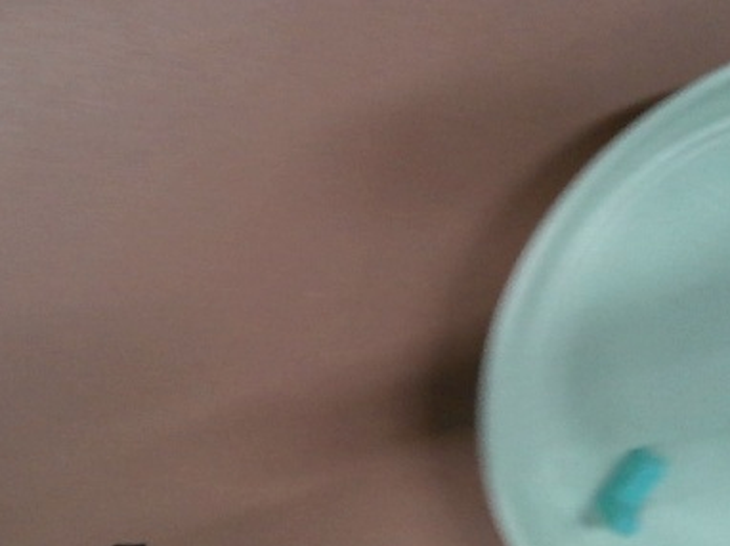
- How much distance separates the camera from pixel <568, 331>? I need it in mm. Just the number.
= 217
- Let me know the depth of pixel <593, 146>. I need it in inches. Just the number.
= 8
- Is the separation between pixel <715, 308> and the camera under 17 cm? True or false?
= false
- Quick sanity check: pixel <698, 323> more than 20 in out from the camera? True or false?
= false
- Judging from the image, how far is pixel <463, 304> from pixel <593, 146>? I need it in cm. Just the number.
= 6
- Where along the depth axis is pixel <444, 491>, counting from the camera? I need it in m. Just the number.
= 0.24
